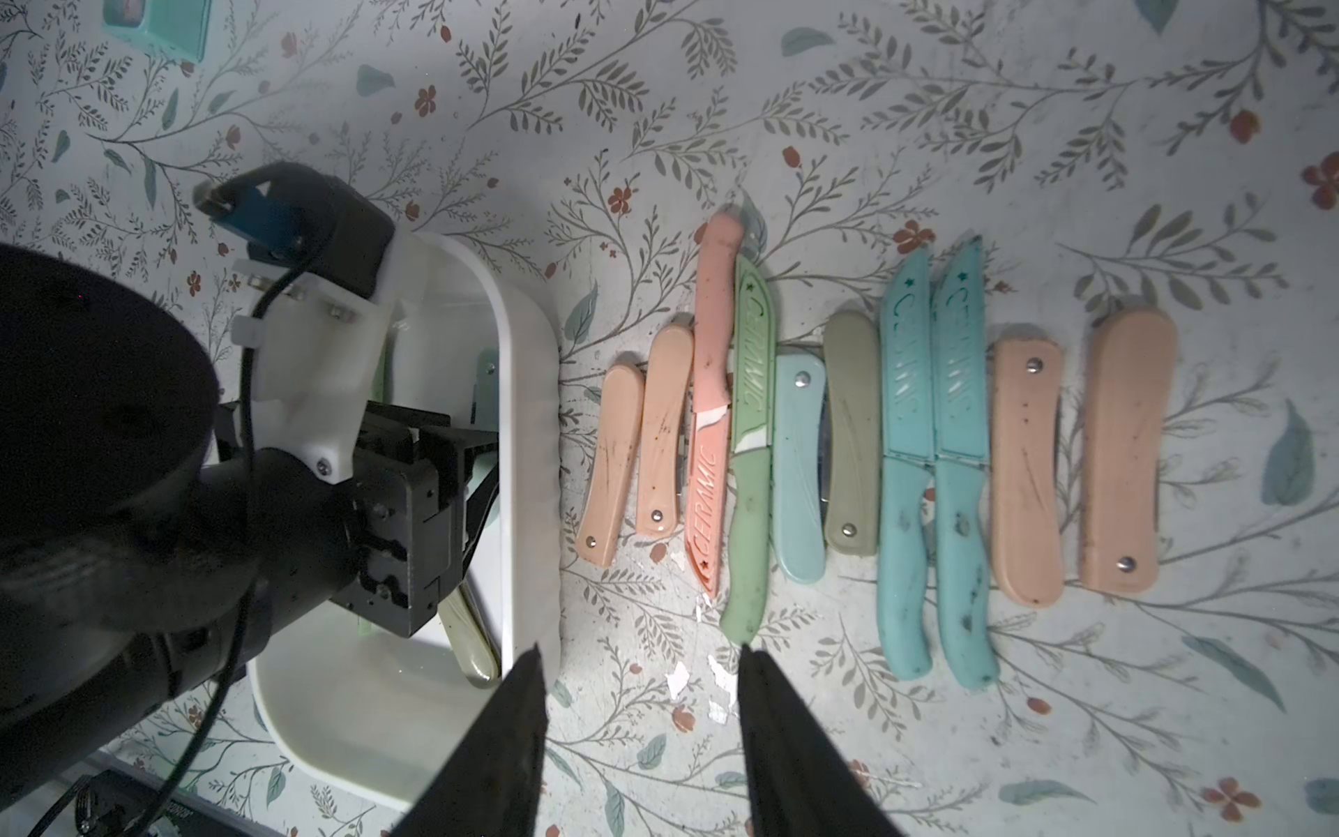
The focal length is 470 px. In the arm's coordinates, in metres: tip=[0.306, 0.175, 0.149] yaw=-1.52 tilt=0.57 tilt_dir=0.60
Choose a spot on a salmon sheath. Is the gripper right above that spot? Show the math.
Salmon sheath: pixel (706, 506)
Going straight down, the gripper lands at: (740, 530)
Gap right in the picture ≈ -0.017 m
Gap up in the picture ≈ 0.010 m
Picture right, in the arm's axes = (cos(yaw), sin(yaw)) = (cos(-1.52), sin(-1.52)) = (0.051, -0.999)
Picture up, in the arm's axes = (-sin(yaw), cos(yaw)) = (0.999, 0.051)
Move = gap right * picture right + gap up * picture up = -0.017 * (0.051, -0.999) + 0.010 * (0.999, 0.051) = (0.009, 0.017) m
Goal = tip + move = (0.306, 0.175) + (0.009, 0.017) = (0.315, 0.192) m
Length of the move = sqrt(0.009^2 + 0.017^2) = 0.019 m
Lined up (within 0.02 m)? 0.019 < 0.02, so yes
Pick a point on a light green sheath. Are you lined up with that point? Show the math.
Light green sheath: pixel (752, 363)
Going straight down, the gripper lands at: (740, 530)
Gap right in the picture ≈ 0.005 m
Gap up in the picture ≈ 0.074 m
Picture right, in the arm's axes = (cos(yaw), sin(yaw)) = (cos(-1.52), sin(-1.52)) = (0.051, -0.999)
Picture up, in the arm's axes = (-sin(yaw), cos(yaw)) = (0.999, 0.051)
Move = gap right * picture right + gap up * picture up = 0.005 * (0.051, -0.999) + 0.074 * (0.999, 0.051) = (0.074, -0.001) m
Goal = tip + move = (0.306, 0.175) + (0.074, -0.001) = (0.380, 0.174) m
Length of the move = sqrt(0.074^2 + (-0.001)^2) = 0.074 m
Lined up (within 0.02 m)? 0.074 >= 0.02, so no
